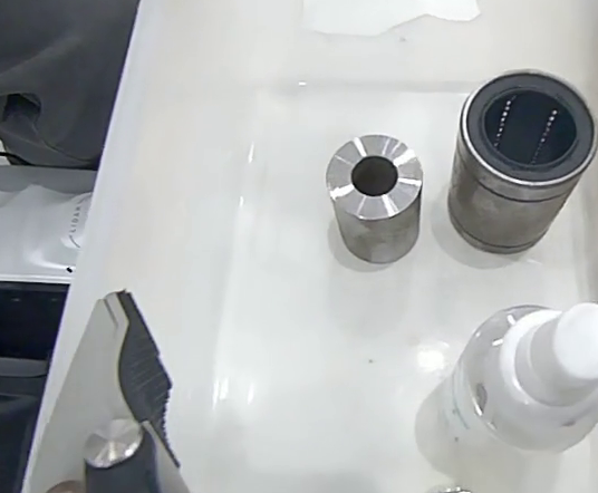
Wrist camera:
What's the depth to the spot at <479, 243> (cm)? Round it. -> Approx. 24 cm.
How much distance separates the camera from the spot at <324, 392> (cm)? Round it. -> Approx. 24 cm.
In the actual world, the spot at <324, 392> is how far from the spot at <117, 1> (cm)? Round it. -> Approx. 40 cm.
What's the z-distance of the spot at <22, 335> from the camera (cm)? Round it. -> Approx. 64 cm.
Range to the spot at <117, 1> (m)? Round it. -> Approx. 0.49 m.
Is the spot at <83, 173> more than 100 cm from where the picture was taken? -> No.
